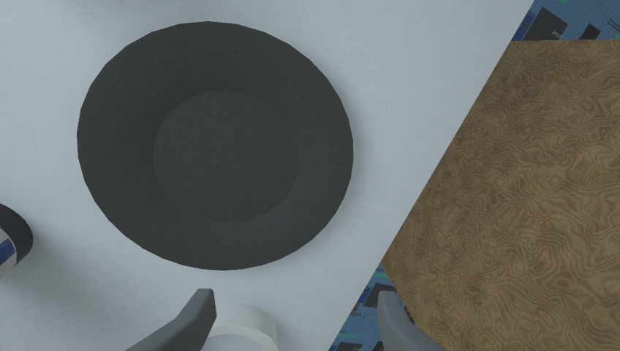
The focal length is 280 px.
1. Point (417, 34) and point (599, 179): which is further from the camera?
Probably point (599, 179).
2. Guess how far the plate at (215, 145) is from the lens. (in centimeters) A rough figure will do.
Estimated at 19 cm.
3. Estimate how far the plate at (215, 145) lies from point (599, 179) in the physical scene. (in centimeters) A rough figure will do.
My estimate is 54 cm.
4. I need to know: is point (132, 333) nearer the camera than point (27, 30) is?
no
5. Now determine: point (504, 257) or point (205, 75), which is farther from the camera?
That would be point (504, 257).
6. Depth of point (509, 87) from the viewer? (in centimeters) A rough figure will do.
60 cm, roughly.
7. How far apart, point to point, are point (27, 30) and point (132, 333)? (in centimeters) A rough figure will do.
The distance is about 24 cm.
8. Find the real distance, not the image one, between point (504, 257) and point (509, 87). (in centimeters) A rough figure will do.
~35 cm
